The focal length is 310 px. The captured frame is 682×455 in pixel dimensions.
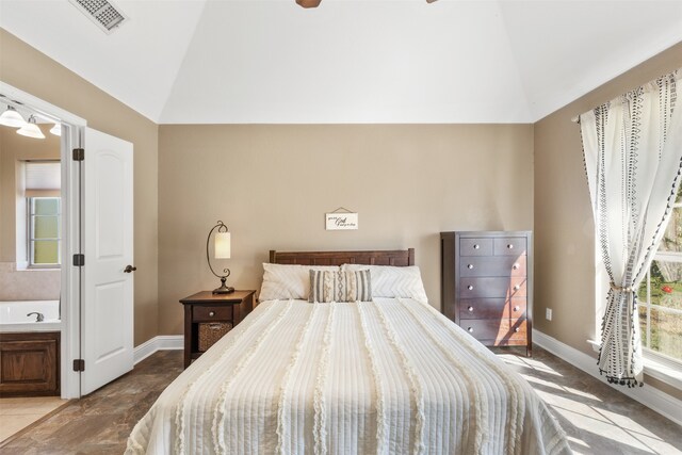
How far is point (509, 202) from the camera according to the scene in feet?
11.9

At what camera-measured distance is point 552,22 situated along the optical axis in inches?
101

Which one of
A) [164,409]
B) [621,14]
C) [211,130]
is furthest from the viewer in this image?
[211,130]

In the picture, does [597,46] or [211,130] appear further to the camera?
[211,130]

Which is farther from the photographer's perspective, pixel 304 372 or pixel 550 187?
pixel 550 187

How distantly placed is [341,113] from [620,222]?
8.85 feet

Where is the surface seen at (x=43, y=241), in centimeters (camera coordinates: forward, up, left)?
(381, -17, 362)

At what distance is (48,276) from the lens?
11.9 feet

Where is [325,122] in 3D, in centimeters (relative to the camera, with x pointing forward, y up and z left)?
(354, 119, 17)

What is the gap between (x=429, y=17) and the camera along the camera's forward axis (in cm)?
281

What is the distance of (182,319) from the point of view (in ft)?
11.6

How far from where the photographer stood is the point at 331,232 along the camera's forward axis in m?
3.56

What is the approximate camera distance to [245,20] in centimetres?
280

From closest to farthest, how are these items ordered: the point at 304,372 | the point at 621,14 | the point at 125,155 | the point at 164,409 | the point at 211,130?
the point at 164,409
the point at 304,372
the point at 621,14
the point at 125,155
the point at 211,130

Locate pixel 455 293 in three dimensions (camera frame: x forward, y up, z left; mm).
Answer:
(3160, -666, -1156)

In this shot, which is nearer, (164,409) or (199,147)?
(164,409)

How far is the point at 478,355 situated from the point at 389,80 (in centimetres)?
274

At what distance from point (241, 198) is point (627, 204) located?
136 inches

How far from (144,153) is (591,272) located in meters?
4.52

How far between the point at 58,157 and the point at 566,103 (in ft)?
18.8

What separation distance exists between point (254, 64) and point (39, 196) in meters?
3.13

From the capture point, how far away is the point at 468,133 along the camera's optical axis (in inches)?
141

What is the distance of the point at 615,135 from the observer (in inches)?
96.6
